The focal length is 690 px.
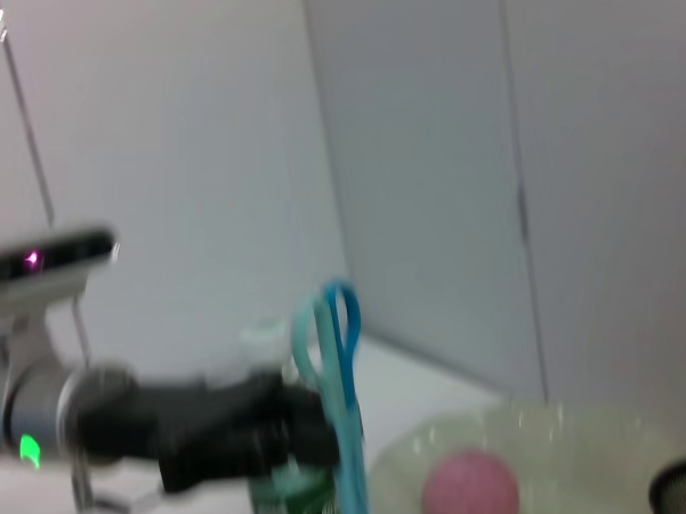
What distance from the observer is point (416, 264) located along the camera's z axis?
32.60 inches

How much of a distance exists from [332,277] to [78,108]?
0.403 metres

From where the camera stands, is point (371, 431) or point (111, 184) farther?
point (111, 184)

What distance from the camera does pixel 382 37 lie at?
0.768m

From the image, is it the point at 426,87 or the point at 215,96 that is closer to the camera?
the point at 426,87

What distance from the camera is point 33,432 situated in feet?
1.255

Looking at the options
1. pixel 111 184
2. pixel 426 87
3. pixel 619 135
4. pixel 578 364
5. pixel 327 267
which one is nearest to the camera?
pixel 619 135

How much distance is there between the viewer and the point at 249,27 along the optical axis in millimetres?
903

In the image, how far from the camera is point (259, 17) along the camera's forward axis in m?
0.908

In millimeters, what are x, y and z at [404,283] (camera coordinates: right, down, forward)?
(77, 33, 864)

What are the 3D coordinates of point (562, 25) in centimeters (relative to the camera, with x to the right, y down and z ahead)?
(16.8, -17.8, 53.4)

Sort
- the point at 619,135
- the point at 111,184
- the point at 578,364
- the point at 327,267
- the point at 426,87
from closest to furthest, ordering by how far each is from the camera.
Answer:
the point at 619,135 → the point at 578,364 → the point at 426,87 → the point at 111,184 → the point at 327,267

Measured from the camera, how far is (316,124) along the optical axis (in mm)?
964

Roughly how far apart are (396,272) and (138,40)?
423mm

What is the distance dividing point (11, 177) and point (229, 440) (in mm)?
582

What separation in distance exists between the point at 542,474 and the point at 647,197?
0.223m

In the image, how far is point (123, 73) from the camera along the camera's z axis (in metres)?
0.835

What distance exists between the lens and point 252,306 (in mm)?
950

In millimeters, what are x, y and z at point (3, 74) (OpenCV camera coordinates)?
(-375, -202, 776)

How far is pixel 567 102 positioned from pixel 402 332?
430 millimetres

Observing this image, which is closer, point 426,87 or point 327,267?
point 426,87

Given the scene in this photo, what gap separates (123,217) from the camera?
857 mm

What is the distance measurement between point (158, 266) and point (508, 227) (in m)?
0.457
